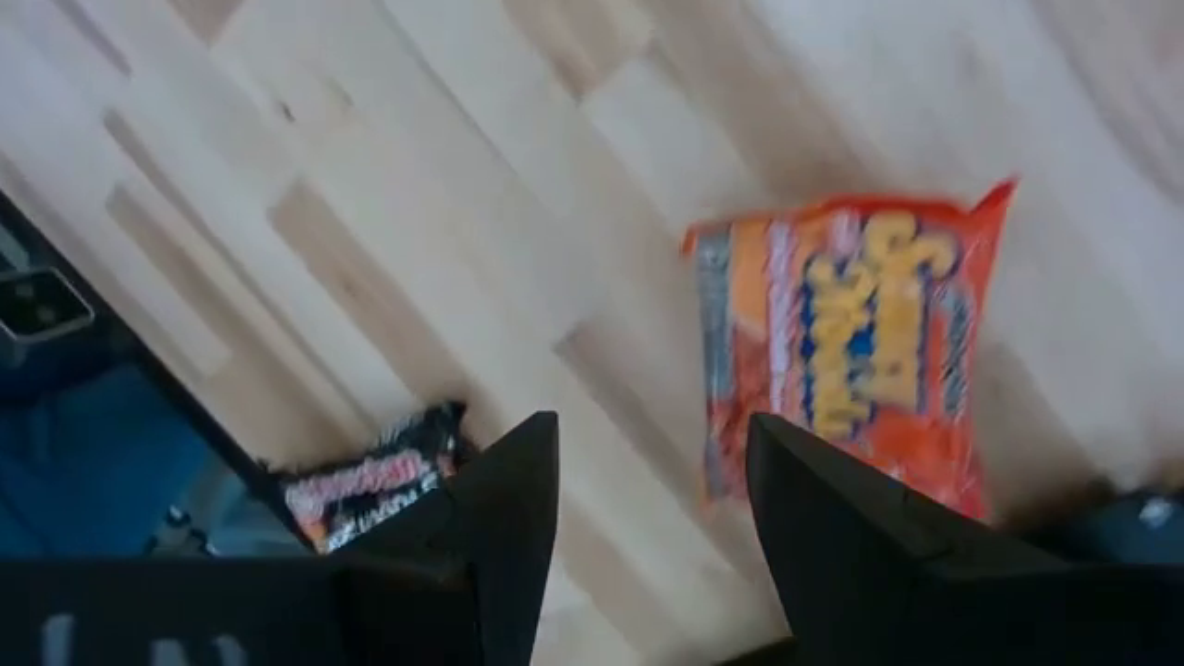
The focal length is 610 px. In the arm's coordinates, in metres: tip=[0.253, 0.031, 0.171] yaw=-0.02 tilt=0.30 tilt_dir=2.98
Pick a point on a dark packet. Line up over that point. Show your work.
Dark packet: pixel (343, 496)
Going straight down, the gripper lands at: (736, 275)
Gap right in the image ≈ -0.208 m
Gap up in the image ≈ -0.140 m
Image right, in the arm's axes = (cos(yaw), sin(yaw)) = (cos(-0.02), sin(-0.02)) = (1.000, -0.020)
Image up, in the arm's axes = (-sin(yaw), cos(yaw)) = (0.020, 1.000)
Move = gap right · image right + gap up · image up = -0.208 · (1.000, -0.020) + (-0.140) · (0.020, 1.000) = (-0.211, -0.136) m
Goal = tip + move = (0.253, 0.031) + (-0.211, -0.136) = (0.042, -0.105) m
Distance to move = √((-0.211)² + (-0.136)²) = 0.251 m
Lined up already (within 0.02 m)? 0.251 ≥ 0.02, so no
